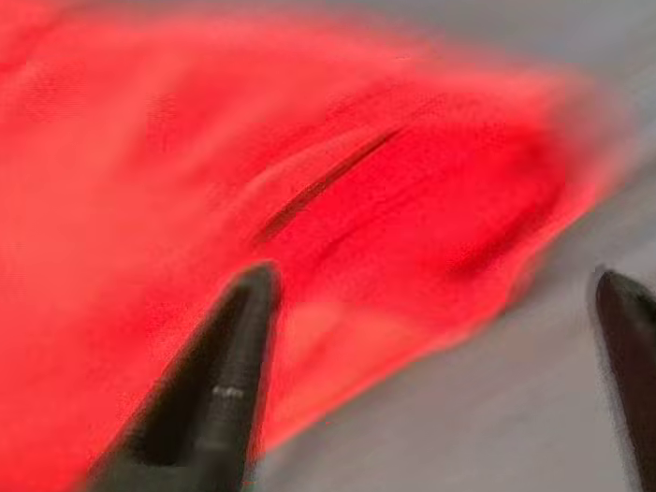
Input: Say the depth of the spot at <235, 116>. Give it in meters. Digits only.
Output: 0.232
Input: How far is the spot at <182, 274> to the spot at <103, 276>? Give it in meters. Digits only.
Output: 0.032
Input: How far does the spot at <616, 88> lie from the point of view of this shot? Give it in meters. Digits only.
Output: 0.222
